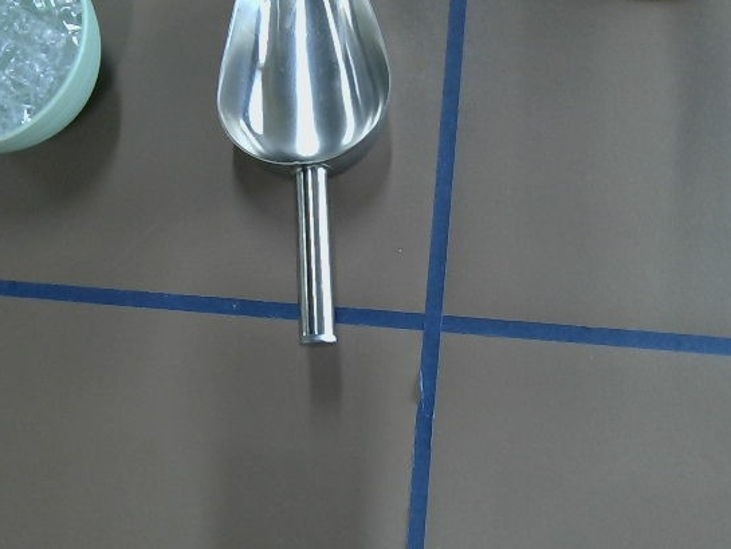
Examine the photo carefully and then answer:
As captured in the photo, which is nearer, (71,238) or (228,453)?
(228,453)

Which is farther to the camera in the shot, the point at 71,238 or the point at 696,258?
the point at 71,238

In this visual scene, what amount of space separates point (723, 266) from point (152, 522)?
36.3 centimetres

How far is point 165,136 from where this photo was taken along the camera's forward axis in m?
0.391

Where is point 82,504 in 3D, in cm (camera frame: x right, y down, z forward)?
(-16.9, 13.7, 36.5)

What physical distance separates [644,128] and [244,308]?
26.1 cm

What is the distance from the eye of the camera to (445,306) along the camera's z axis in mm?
365

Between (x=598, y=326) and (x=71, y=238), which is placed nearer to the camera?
(x=598, y=326)

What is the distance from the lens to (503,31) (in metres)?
0.384

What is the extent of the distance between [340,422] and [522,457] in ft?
0.348

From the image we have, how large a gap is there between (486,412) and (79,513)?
24.8 centimetres

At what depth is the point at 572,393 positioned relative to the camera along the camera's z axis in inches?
13.90

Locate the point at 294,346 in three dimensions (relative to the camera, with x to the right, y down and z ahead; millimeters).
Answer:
(-42, 43, 368)

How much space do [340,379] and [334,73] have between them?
0.585 ft

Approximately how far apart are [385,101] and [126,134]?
0.169 metres

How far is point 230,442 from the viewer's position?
1.194 ft

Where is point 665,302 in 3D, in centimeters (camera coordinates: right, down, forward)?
(17.2, 1.6, 35.6)

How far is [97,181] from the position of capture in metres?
0.391

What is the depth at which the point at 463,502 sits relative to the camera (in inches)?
13.77

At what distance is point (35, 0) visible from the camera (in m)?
0.368

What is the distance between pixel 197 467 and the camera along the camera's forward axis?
1.192ft
